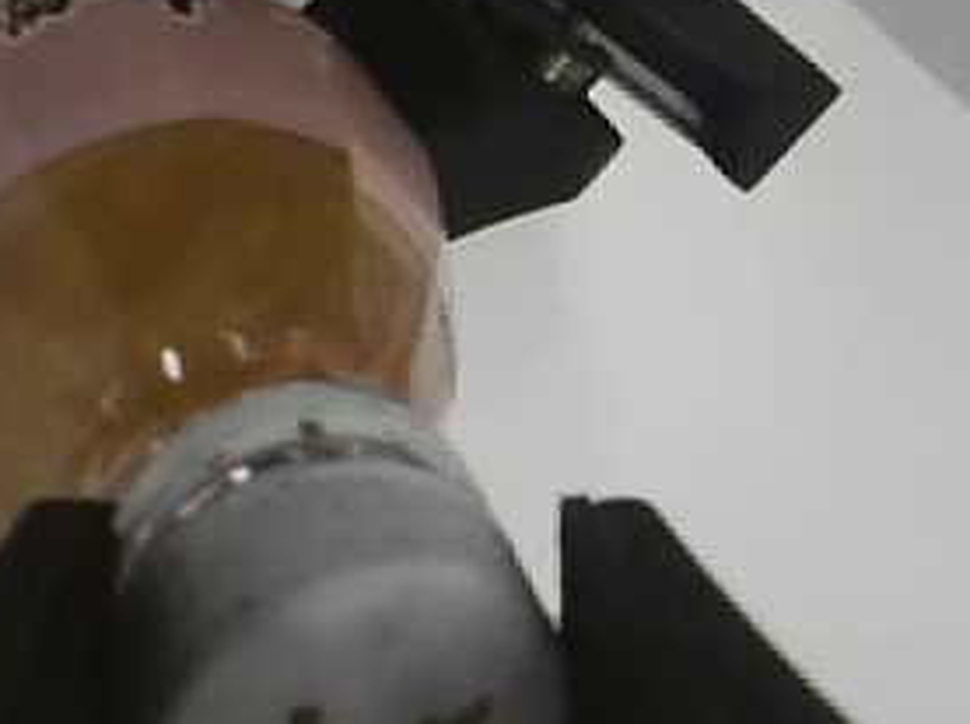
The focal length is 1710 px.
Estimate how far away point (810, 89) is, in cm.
22.3
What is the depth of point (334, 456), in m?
0.115
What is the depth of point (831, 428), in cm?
43.8
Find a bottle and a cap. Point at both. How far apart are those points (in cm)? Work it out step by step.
Bottle: at (110, 222), depth ≈ 13.6 cm
Cap: at (341, 683), depth ≈ 10.7 cm
Difference in the image plane ≈ 3.5 cm
Depth difference = 13.6 - 10.7 = 2.9 cm
Straight-line distance = √(difference in the image plane² + depth difference²) = √(3.5² + 2.9²) = 4.5 cm
